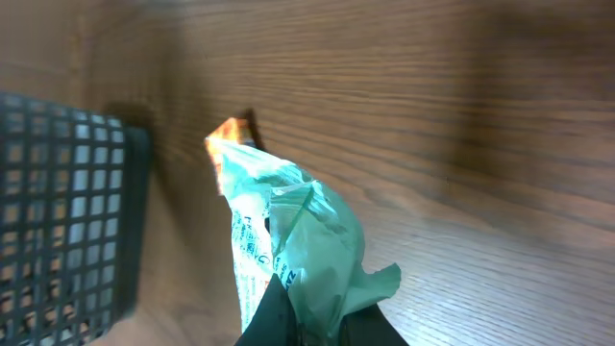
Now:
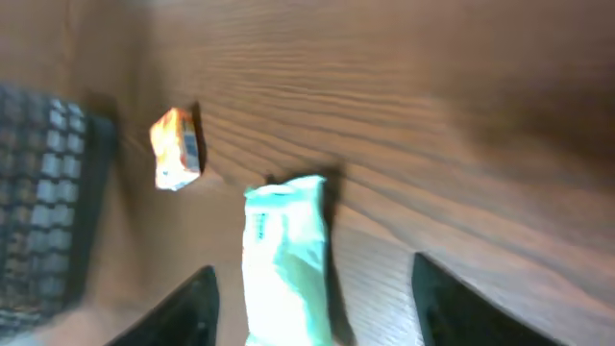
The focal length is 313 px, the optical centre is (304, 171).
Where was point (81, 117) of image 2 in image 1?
[118, 129]
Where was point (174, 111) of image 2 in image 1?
[232, 120]
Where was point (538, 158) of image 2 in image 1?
out of view
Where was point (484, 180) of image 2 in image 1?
[581, 171]
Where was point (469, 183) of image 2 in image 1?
[564, 174]
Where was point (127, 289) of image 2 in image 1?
[184, 295]
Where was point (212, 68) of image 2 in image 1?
[266, 75]
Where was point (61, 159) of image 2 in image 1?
[105, 172]
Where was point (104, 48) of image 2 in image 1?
[125, 57]
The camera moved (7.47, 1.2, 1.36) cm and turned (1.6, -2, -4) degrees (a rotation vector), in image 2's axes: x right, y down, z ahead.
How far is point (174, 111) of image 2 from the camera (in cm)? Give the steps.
In image 1: (232, 120)
Lens distortion: small
Without the rotation = (232, 120) rotated by (-1.6, 2, 4) degrees = (247, 125)
Shift in x = 247 - 174 = 73 px
Pixels from centre = 247 - 304 = -57 px
Depth = (focal length × move right - pixels from centre × move ahead) / shift = (313 × 7.47 - (-57) × 1.36) / 73 = (2338.11 - (-77.52)) / 73 = 2415.63 / 73 = 33.1 cm
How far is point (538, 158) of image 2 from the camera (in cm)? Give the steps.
In image 1: out of view, so can't triangulate
Depth ≈ 15.0 cm
